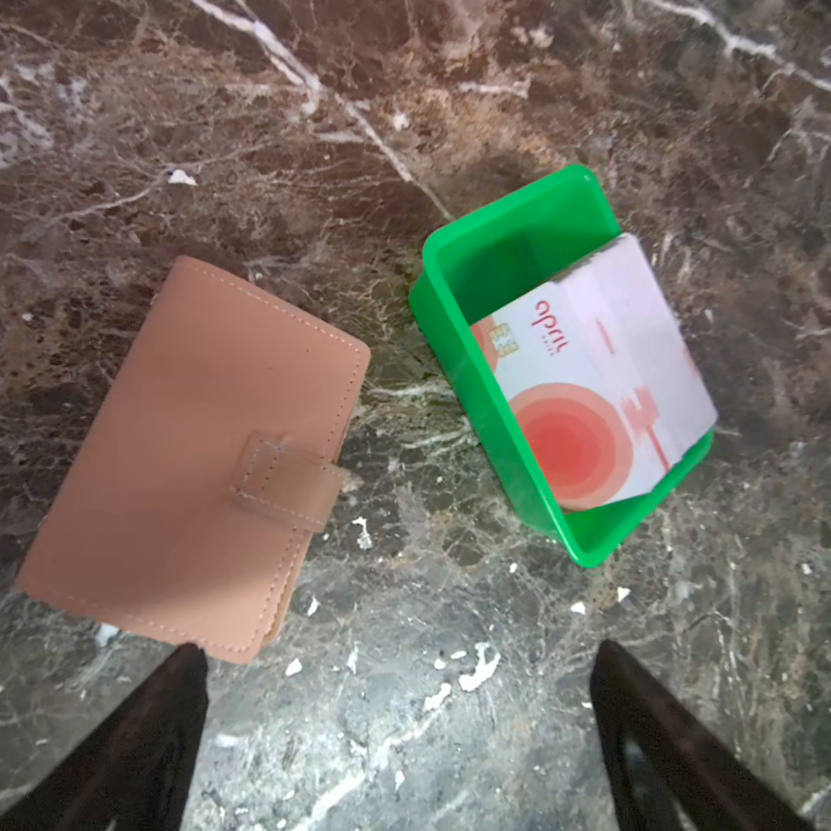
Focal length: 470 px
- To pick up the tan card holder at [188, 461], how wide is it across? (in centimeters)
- About 7.5 cm
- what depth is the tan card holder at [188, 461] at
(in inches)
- About 5.6 in
